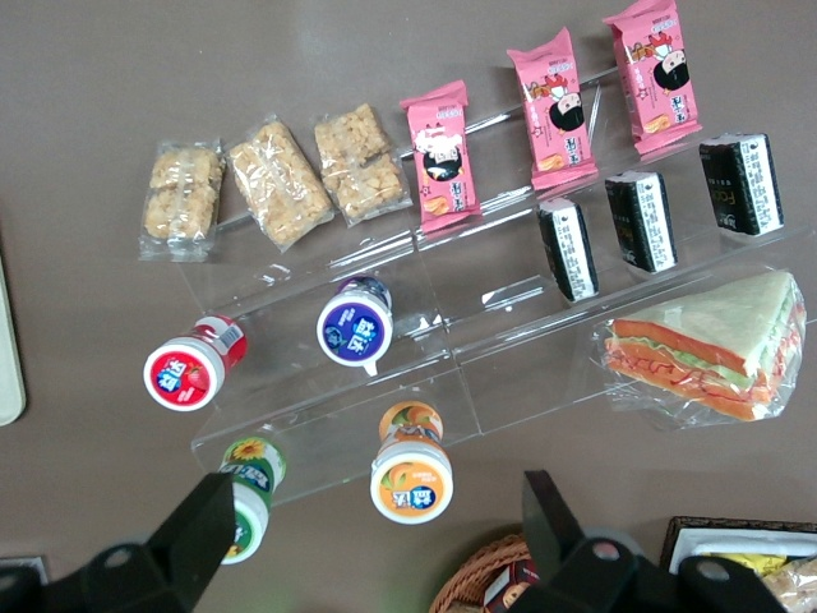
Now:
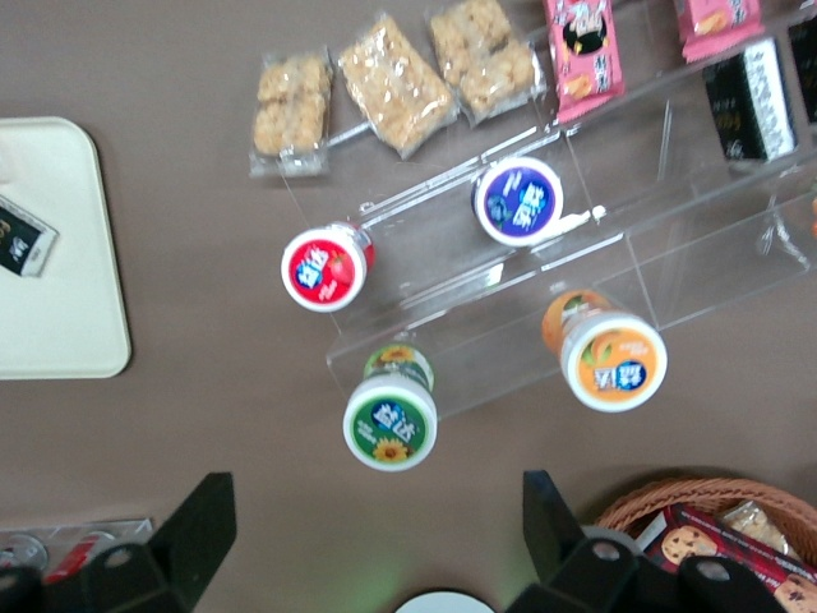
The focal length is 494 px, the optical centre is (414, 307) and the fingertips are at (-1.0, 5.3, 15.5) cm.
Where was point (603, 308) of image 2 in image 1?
[411, 433]
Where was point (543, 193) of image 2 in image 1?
[373, 326]
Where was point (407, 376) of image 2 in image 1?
[245, 482]
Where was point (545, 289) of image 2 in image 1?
[385, 395]
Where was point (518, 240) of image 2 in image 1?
[353, 362]
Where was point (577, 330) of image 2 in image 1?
[381, 457]
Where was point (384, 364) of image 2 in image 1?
[234, 462]
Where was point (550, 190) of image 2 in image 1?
[380, 324]
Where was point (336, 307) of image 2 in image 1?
[194, 407]
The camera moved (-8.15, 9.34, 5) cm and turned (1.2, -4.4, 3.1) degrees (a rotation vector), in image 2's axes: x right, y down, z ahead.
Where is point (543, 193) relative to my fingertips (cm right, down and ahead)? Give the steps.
Same point in image 1: (373, 326)
Lens distortion: small
Corrected for the turn = (373, 326) rotated by (-1.2, 4.4, -3.1) degrees = (412, 337)
Shift in y = 337 − 193 = 144 px
Pixels from centre = 337 − 307 = 30 px
Depth = (focal length × move down − pixels from centre × move ahead) / shift = (494 × 9.34 − 30 × 5) / 144 = (4613.96 − 150) / 144 = 4463.96 / 144 = 31.0 cm
Right of the camera = (x − centre x) × depth / focal length = (543 − 414) × 31.0 / 494 = 8.1 cm
Down from the camera = (y − centre y) × depth / focal length = (193 − 307) × 31.0 / 494 = -7.2 cm
From the fingertips = (right, down, depth) − fingertips = (8.1, -7.2, 31.0) − (-1.0, 5.3, 15.5) = (9.1, -12.5, 15.5) cm
If I closed now, would that point be between the fingertips? no
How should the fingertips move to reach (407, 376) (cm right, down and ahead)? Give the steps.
Same point in image 1: (245, 482)
Lens distortion: small
Corrected for the turn = (245, 482) rotated by (-1.2, 4.4, -3.1) degrees = (295, 497)
Shift in y = 497 − 376 = 121 px
Pixels from centre = 497 − 307 = 190 px
Depth = (focal length × move down − pixels from centre × move ahead) / shift = (494 × 9.34 − 190 × 5) / 121 = (4613.96 − 950) / 121 = 3663.96 / 121 = 30.3 cm
Right of the camera = (x − centre x) × depth / focal length = (407 − 414) × 30.3 / 494 = -0.4 cm
Down from the camera = (y − centre y) × depth / focal length = (376 − 307) × 30.3 / 494 = 4.2 cm
From the fingertips = (right, down, depth) − fingertips = (-0.4, 4.2, 30.3) − (-1.0, 5.3, 15.5) = (0.6, -1.1, 14.8) cm
If I closed now, would that point be between the fingertips? no
